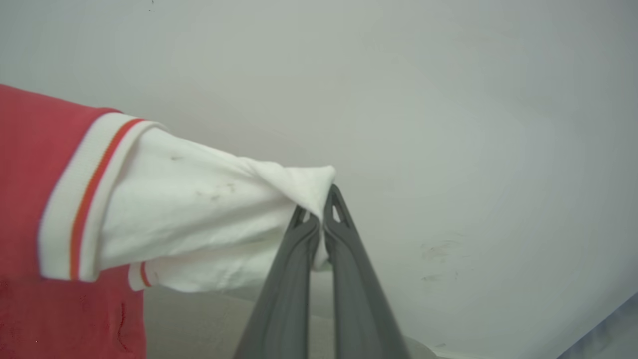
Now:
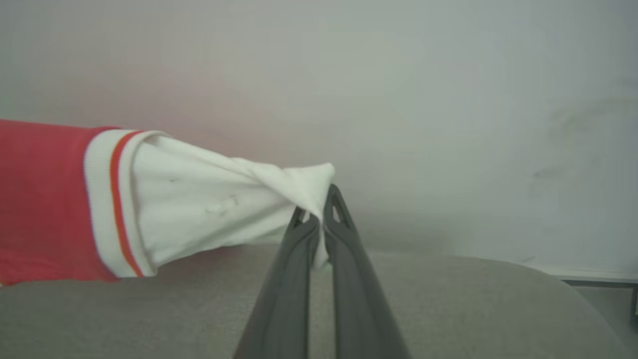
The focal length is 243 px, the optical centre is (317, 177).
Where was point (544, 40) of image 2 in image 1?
[415, 206]
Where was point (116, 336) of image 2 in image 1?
[184, 333]
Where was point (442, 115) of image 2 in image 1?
[369, 234]
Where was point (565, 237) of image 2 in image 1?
[469, 322]
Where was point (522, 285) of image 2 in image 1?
[407, 341]
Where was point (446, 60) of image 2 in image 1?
[368, 209]
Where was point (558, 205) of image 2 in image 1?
[454, 296]
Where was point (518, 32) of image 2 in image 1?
[402, 201]
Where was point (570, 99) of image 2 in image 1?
[439, 234]
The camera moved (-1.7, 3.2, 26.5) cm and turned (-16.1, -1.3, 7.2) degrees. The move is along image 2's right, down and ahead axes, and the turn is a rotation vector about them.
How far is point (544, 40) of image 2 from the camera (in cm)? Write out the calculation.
In image 1: (415, 206)
Lens distortion: too large to triangulate
Depth by eye ≈ 23.6 cm
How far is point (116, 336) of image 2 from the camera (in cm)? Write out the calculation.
In image 1: (184, 333)
Lens distortion: too large to triangulate
Depth by eye ≈ 19.1 cm
